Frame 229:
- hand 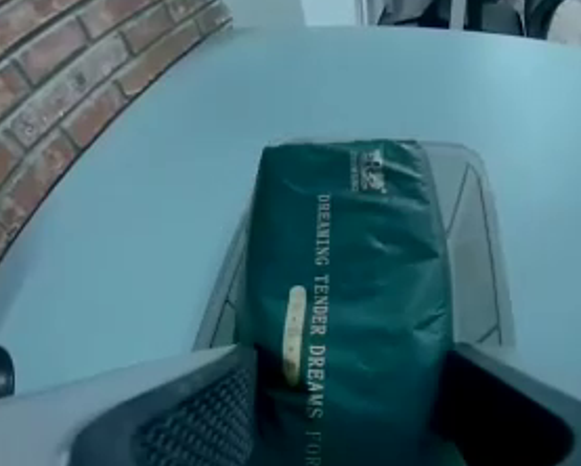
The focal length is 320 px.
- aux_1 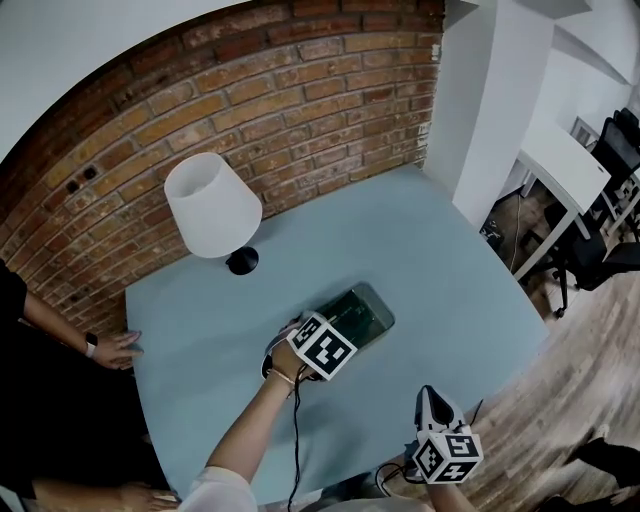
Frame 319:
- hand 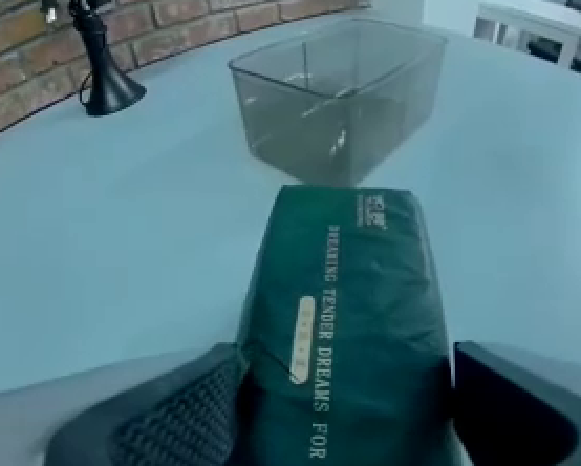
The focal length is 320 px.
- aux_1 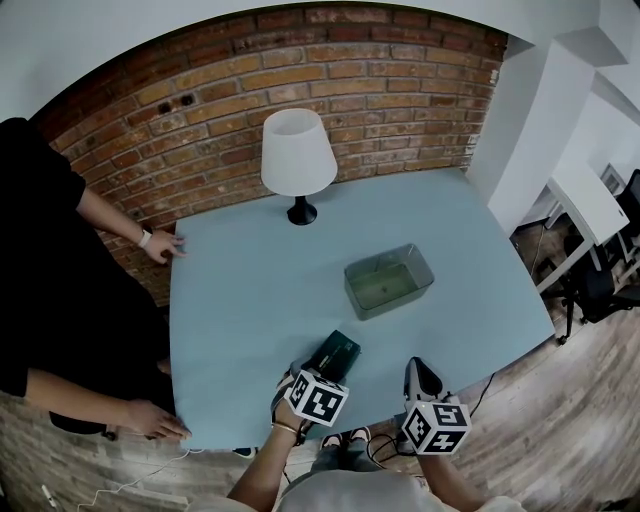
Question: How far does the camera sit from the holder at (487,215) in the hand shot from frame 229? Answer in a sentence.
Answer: It's 5.6 inches away.

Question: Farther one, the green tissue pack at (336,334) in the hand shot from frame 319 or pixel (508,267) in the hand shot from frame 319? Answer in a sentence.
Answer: It would be pixel (508,267) in the hand shot from frame 319.

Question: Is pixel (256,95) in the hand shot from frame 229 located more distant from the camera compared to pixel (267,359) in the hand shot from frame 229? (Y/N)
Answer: Y

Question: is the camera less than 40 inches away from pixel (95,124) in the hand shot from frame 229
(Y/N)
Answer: Y

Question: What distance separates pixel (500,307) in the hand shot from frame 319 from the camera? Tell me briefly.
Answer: About 7.3 inches from the camera.

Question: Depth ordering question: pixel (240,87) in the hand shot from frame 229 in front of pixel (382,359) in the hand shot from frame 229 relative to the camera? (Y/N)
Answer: N

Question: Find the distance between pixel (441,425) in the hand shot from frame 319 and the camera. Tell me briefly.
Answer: Depth: 3.1 inches.

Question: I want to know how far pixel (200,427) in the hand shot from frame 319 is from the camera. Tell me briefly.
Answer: Close to 3.0 inches.

